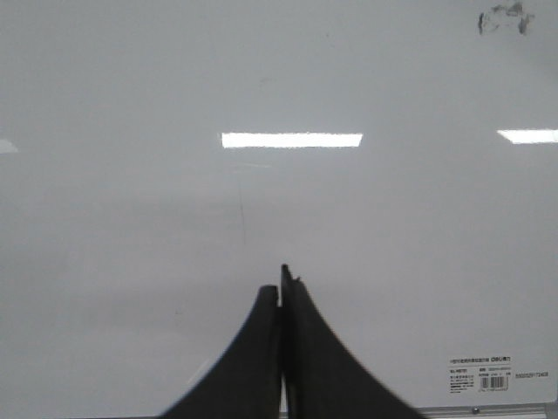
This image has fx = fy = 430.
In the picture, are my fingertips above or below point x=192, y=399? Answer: Above
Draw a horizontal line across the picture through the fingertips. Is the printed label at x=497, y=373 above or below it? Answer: Below
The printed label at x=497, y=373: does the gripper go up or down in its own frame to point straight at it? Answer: down
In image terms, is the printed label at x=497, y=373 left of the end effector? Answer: No
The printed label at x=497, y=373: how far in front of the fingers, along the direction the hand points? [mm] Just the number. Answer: 161
